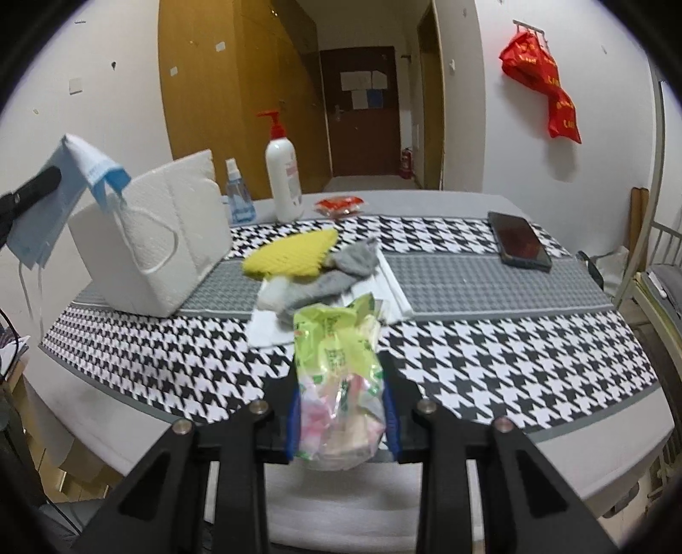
What's the z-distance of the box at (157, 239) from the camera?
Answer: 228 millimetres
Tell me how far into the scene the white cloth at (273, 328) sits, measured from the camera.
Answer: 233 millimetres
Need to know how much deeper the small blue spray bottle at (238, 196) is than the surface at (228, 329).
Answer: 207 millimetres
camera to the yellow sponge at (294, 256) distance pls
Answer: 286 millimetres
Which one's nearer, the houndstooth mat at (511, 350) or the red packet at (341, 205)?
Answer: the houndstooth mat
between the grey sock at (341, 273) and the white pump bottle at (283, 179) which is further from camera
Answer: the white pump bottle
